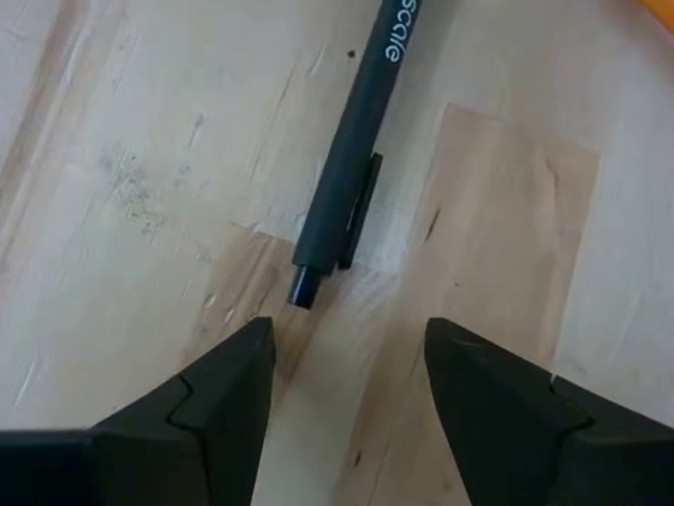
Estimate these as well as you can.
Q1. Say the depth of point column 498, row 259. Give it in cm. Tell me briefly.
A1. Somewhere near 12 centimeters.

Q2. Say the depth of point column 657, row 144. Give it in cm. Tell me briefly.
A2. Somewhere near 13 centimeters.

Q3. Say the depth of point column 177, row 74. Give it in cm. Tell me briefly.
A3. Somewhere near 11 centimeters.

